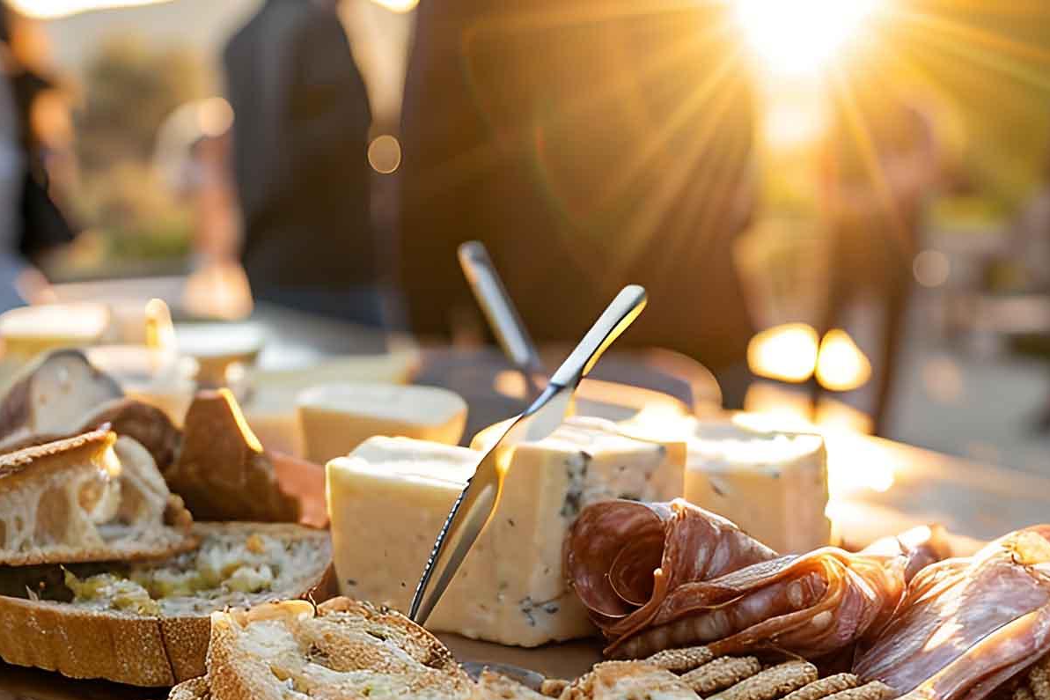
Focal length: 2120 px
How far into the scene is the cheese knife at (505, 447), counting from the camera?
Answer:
approx. 63.7 centimetres
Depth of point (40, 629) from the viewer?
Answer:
approx. 62.4 centimetres
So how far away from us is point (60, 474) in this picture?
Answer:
approx. 63.8 centimetres
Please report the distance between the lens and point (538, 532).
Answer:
approx. 64.9 centimetres
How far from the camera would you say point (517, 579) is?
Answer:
approx. 65.3 centimetres
